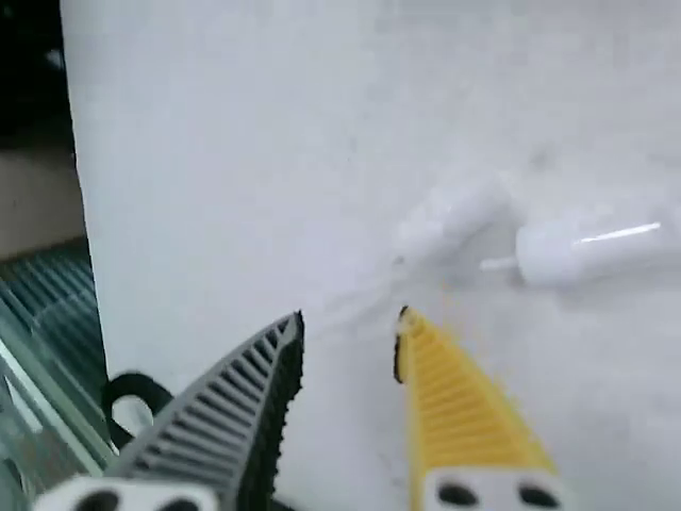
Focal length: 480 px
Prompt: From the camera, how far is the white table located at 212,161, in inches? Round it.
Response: 11 inches

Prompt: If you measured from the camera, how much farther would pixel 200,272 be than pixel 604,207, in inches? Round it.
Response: 6 inches

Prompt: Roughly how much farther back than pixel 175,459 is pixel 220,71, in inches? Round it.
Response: 7 inches

